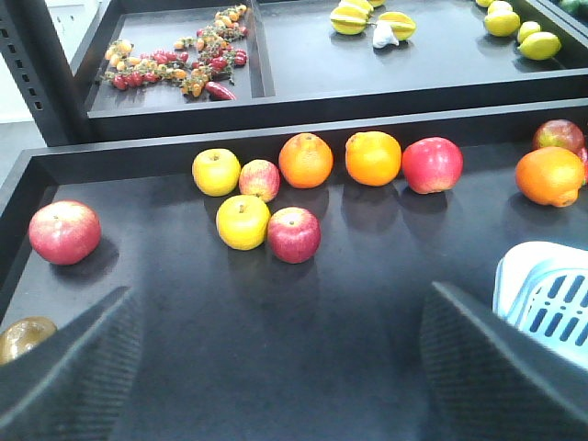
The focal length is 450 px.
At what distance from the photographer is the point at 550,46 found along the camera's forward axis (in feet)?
3.380

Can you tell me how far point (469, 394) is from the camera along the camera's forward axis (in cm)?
9.6

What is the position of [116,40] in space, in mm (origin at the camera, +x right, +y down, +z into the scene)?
(-451, -433, 1242)

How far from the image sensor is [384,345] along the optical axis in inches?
22.08

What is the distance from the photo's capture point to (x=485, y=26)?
115.9 centimetres

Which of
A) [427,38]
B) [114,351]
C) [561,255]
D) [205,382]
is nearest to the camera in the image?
[114,351]

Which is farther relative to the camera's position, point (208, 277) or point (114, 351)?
point (208, 277)

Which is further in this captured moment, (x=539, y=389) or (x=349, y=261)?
(x=349, y=261)

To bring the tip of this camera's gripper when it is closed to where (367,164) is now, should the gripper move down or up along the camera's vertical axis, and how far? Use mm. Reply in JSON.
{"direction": "up", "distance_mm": 88}

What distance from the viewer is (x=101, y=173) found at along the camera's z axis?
2.647ft

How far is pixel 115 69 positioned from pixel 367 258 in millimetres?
798

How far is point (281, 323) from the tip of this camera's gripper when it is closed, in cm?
48.5

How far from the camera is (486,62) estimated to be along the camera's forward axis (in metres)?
1.072

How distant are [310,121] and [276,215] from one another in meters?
0.309

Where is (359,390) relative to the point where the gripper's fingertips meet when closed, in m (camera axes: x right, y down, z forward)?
(0.087, 0.186, 0.401)

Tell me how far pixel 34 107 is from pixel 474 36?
1024 millimetres

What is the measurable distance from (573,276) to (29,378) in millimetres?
399

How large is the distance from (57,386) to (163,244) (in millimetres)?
640

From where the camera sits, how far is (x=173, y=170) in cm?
81.9

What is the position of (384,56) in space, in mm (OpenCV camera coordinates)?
(248, -353, 1118)

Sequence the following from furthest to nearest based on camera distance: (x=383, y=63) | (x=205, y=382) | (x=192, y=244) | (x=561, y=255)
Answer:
(x=383, y=63) → (x=192, y=244) → (x=205, y=382) → (x=561, y=255)

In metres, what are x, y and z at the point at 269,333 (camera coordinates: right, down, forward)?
(-0.017, 0.168, 0.578)

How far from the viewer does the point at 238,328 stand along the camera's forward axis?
58.6 cm

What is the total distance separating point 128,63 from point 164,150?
430mm

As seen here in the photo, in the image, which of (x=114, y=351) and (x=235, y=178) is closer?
(x=114, y=351)

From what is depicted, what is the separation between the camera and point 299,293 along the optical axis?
622 mm

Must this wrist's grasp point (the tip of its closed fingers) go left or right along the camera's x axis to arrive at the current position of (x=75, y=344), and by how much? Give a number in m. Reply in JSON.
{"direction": "left", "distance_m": 0.039}
